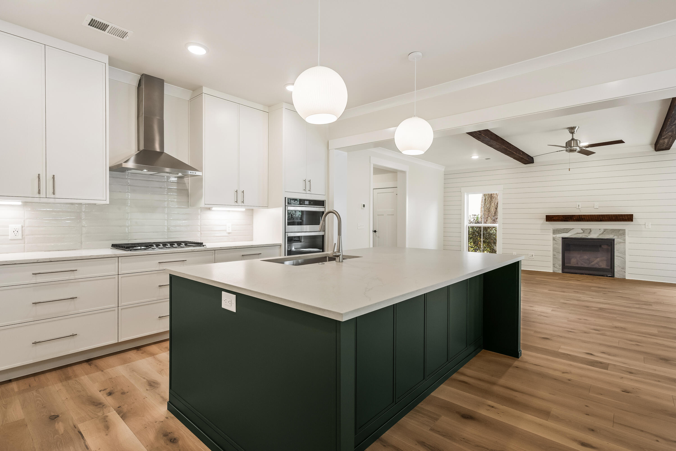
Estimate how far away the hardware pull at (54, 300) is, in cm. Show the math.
Opposite edges: (31, 303), (77, 297)
Real size ~ 35.9 cm
Size in the image = sqrt((77 - 31)**2 + (303 - 297)**2) = 46 px
Focal length ~ 340 px
Distance from the camera = focal length * real size / size in the image = 340 * 35.9 / 46 = 265.3 cm
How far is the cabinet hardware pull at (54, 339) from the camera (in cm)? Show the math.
Opposite edges: (32, 343), (77, 333)
Real size ~ 36.4 cm
Size in the image = sqrt((77 - 32)**2 + (343 - 333)**2) = 46 px
Distance from the camera = focal length * real size / size in the image = 340 * 36.4 / 46 = 269.0 cm
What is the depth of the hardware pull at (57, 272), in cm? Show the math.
Opposite edges: (31, 274), (77, 270)
Real size ~ 36.1 cm
Size in the image = sqrt((77 - 31)**2 + (274 - 270)**2) = 46 px
Distance from the camera = focal length * real size / size in the image = 340 * 36.1 / 46 = 266.8 cm
